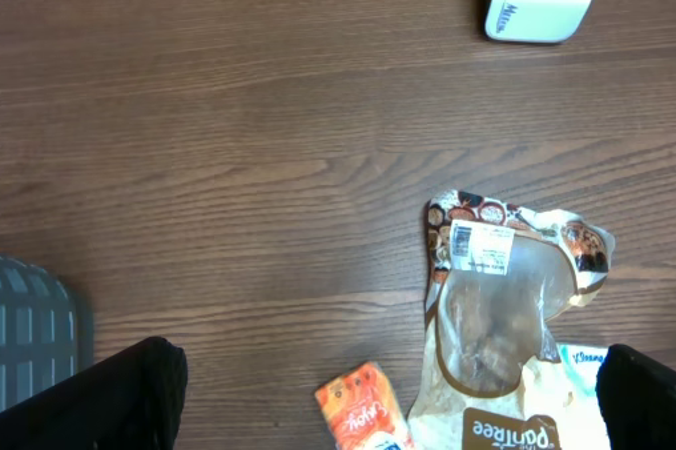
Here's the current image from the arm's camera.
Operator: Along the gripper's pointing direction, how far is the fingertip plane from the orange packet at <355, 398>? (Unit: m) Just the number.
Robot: 0.157
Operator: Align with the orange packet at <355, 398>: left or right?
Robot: left
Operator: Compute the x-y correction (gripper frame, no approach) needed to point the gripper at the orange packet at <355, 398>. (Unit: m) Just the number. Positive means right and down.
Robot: (-0.023, 0.195)
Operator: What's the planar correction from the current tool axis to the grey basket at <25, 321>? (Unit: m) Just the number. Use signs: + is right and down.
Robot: (-0.220, 0.102)
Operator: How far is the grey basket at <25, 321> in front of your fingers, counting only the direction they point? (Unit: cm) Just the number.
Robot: 13.3
